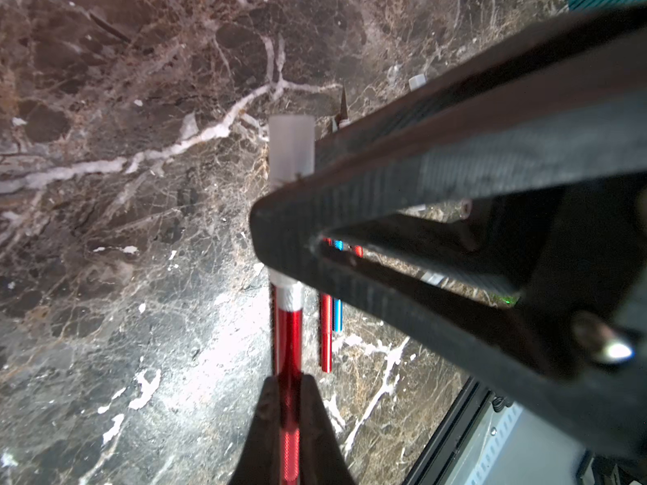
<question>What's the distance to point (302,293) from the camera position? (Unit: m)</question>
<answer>0.079 meters.</answer>
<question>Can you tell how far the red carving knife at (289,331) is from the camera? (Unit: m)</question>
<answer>0.081 meters.</answer>
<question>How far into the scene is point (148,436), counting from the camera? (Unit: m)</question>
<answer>0.142 meters.</answer>
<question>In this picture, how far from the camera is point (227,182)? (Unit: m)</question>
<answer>0.150 meters.</answer>
